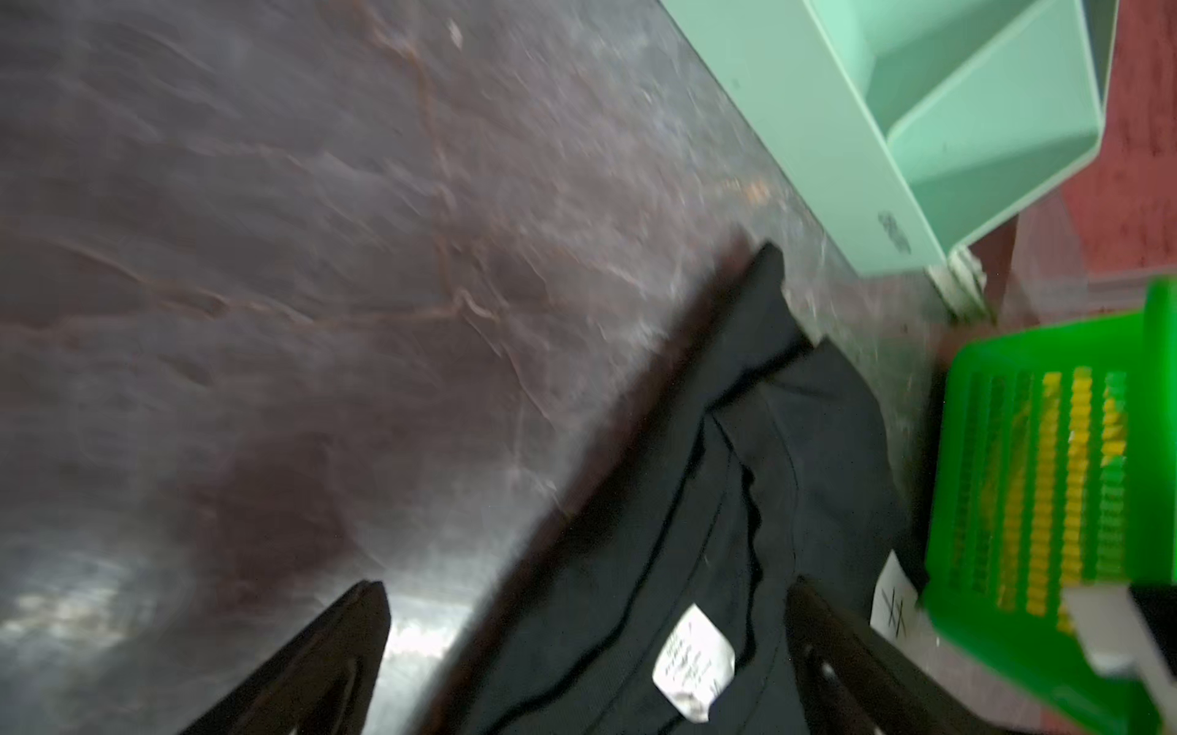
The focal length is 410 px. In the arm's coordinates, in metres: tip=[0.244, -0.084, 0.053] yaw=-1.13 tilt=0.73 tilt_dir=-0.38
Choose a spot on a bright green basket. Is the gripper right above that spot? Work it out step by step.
Bright green basket: at (1056, 476)
Spot straight below the gripper: (507, 530)
Offset right in the image: about 0.317 m
Offset up in the image: about -0.012 m (measured in the arm's xy plane; from this camera angle, the point appears above the landing spot)
Image right, in the arm's axes = (cos(yaw), sin(yaw)) = (cos(-1.13), sin(-1.13)) = (0.427, -0.904)
Image up, in the arm's axes = (-sin(yaw), cos(yaw)) = (0.904, 0.427)
Move = offset right * image right + offset up * image up = 0.317 * (0.427, -0.904) + (-0.012) * (0.904, 0.427) = (0.125, -0.292) m
Target = tip + move = (0.244, -0.084) + (0.125, -0.292) = (0.369, -0.376) m
Length of the move = sqrt(0.125^2 + (-0.292)^2) = 0.318 m
Lined up (within 0.02 m)? 0.318 >= 0.02, so no
